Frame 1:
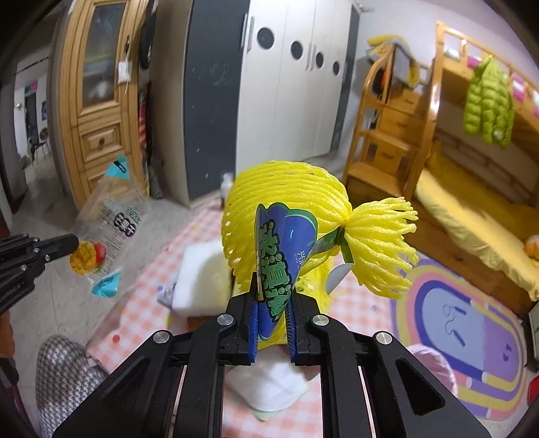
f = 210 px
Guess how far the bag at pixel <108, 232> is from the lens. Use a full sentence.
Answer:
Looking through the camera, the bag at pixel <108, 232> is about 17.2 cm away.
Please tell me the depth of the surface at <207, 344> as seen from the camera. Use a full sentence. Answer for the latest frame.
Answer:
The z-distance from the camera to the surface at <207, 344> is 6.1 cm.
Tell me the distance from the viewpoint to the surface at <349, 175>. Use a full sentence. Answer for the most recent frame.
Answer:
Measured from the camera, the surface at <349, 175> is 135.7 cm away.
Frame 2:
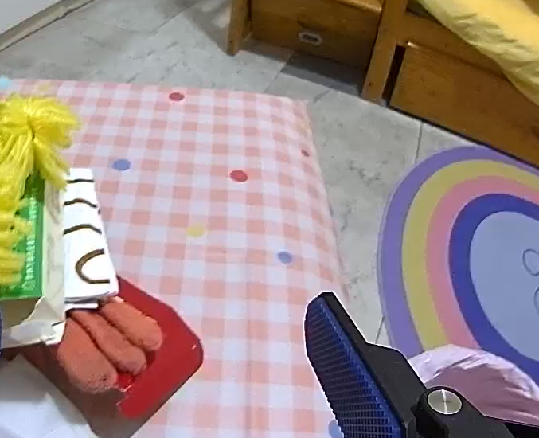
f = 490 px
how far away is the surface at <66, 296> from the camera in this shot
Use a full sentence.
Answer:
Along the camera's viewing axis, the surface at <66, 296> is 24.1 cm out.
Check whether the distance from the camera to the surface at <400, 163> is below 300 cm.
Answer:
yes
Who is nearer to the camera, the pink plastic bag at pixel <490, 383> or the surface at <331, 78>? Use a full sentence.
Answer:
Of the pink plastic bag at pixel <490, 383> and the surface at <331, 78>, the one in front from the camera's view is the pink plastic bag at pixel <490, 383>.
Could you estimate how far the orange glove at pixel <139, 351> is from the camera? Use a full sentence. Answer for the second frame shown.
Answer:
The orange glove at pixel <139, 351> appears at a camera distance of 24.0 cm.
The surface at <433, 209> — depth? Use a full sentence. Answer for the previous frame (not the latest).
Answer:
Along the camera's viewing axis, the surface at <433, 209> is 95.3 cm out.
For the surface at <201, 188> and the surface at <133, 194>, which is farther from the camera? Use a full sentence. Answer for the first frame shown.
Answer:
Given the surface at <201, 188> and the surface at <133, 194>, the farther one from the lens is the surface at <201, 188>.
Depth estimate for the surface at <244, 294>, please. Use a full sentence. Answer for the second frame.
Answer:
The photo places the surface at <244, 294> at a depth of 32.9 cm.
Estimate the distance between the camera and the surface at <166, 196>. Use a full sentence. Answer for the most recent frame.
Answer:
The distance from the camera to the surface at <166, 196> is 37.9 cm.
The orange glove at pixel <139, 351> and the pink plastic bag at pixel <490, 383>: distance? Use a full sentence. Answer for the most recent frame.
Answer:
The distance of the orange glove at pixel <139, 351> from the pink plastic bag at pixel <490, 383> is about 44.2 cm.
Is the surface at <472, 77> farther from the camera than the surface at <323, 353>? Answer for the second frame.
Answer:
yes
